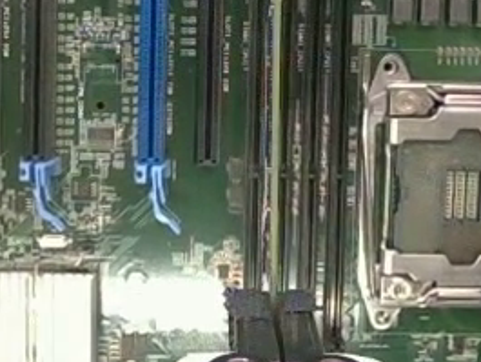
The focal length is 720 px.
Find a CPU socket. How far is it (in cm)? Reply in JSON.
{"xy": [463, 170], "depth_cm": 26.7}
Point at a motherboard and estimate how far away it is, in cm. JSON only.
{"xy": [180, 53], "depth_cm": 26.6}
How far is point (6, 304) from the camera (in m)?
0.26
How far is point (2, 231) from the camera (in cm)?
26.7
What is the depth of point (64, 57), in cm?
26.5
